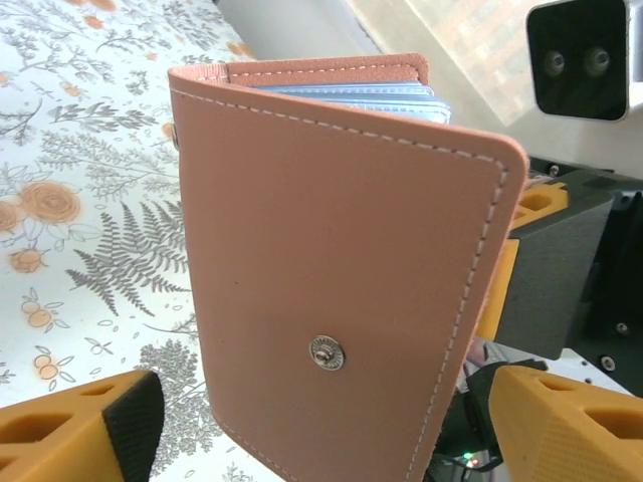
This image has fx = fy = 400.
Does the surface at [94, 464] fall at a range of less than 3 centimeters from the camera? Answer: No.
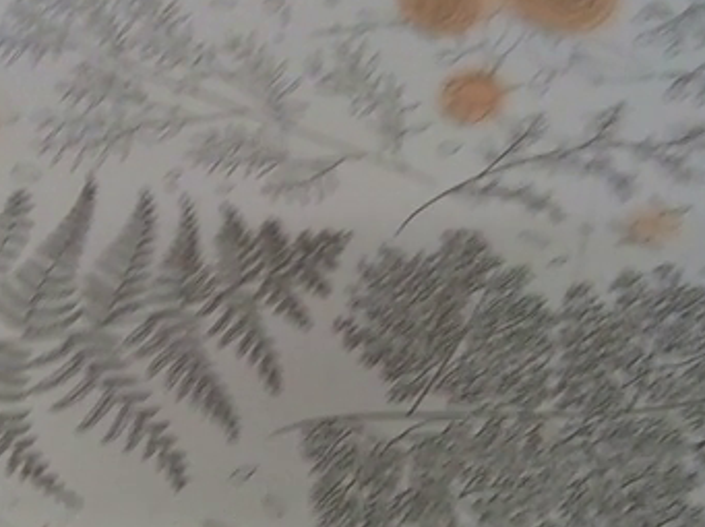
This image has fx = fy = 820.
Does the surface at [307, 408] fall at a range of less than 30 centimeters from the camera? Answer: Yes.
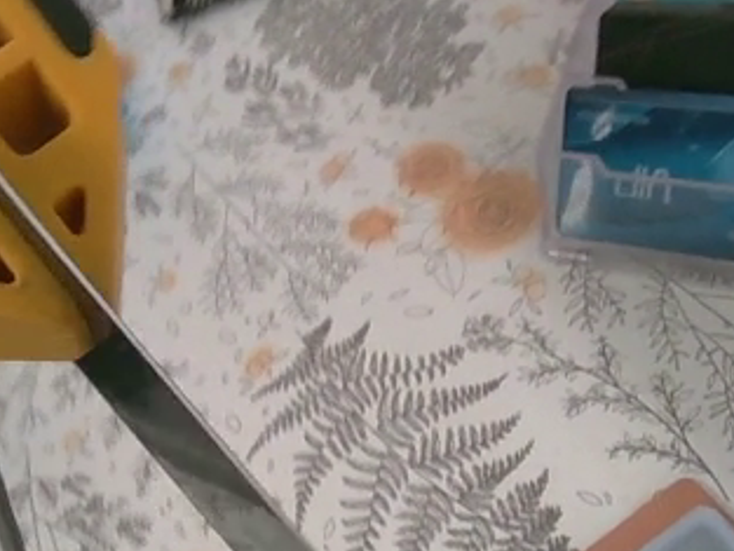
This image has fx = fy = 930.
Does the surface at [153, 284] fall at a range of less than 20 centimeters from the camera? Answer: No.
